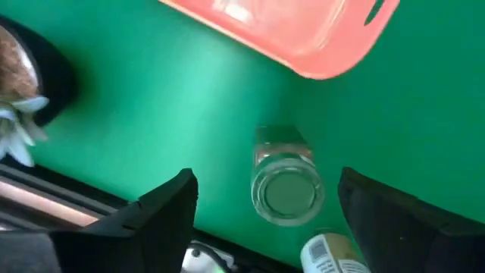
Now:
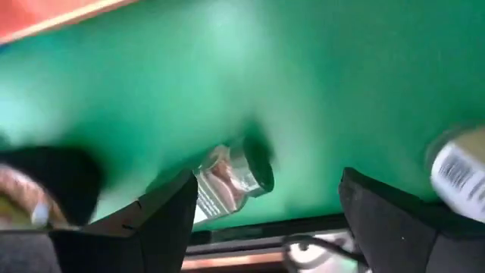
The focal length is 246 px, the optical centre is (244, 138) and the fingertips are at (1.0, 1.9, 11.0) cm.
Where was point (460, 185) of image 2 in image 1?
[316, 258]
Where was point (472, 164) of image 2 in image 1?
[327, 251]
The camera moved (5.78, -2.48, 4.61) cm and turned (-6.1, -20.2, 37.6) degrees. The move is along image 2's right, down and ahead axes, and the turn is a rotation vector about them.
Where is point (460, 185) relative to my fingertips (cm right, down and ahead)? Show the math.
Match in image 1: (316, 258)
Lens distortion: small
Without the rotation = (316, 258) rotated by (6.1, 20.2, -37.6) degrees = (483, 141)
Parallax in y = 141 - 185 = -44 px
Pixels from centre = 141 - 138 = 3 px
Depth = (focal length * move down - pixels from centre * move ahead) / parallax = (246 * (-2.48) - 3 * 4.61) / (-44) = (-610.08 - 13.83) / (-44) = -623.91 / (-44) = 14.2 cm
Right of the camera = (x - centre x) * depth / focal length = (460 - 244) * 14.2 / 246 = 12.5 cm
Down from the camera = (y - centre y) * depth / focal length = (185 - 138) * 14.2 / 246 = 2.7 cm
Offset = (right, down, depth) - fingertips = (12.5, 2.7, 14.2) - (1.0, 1.9, 11.0) = (11.5, 0.8, 3.2) cm
Is that point where the fingertips would close? no
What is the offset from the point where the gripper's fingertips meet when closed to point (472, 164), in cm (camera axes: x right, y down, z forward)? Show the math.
Match in image 1: (327, 251)
Lens distortion: small
Without the rotation = (327, 251) rotated by (6.1, 20.2, -37.6) degrees = (492, 126)
Parallax in y = 126 - 164 = -38 px
Pixels from centre = 126 - 138 = -12 px
Depth = (focal length * move down - pixels from centre * move ahead) / parallax = (246 * (-2.48) - (-12) * 4.61) / (-38) = (-610.08 - (-55.32)) / (-38) = -554.76 / (-38) = 14.6 cm
Right of the camera ~ 13.7 cm
Down from the camera ~ 1.5 cm
Offset = (right, down, depth) - fingertips = (13.7, 1.5, 14.6) - (1.0, 1.9, 11.0) = (12.7, -0.4, 3.6) cm
Is that point where the fingertips would close? no
